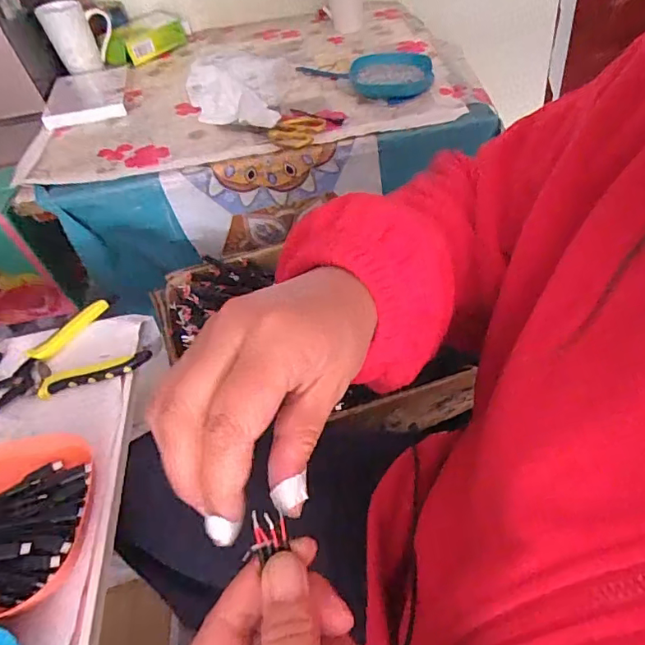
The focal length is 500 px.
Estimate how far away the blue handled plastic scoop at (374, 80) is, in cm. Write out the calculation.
Endpoints: (299, 71), (430, 57)
Actual size ≈ 22.3 cm
Size in the image = √((430 - 299)² + (71 - 57)²) = 132 px
Distance from the camera = focal length × actual size / size in the image = 500 × 22.3 / 132 = 84.5 cm
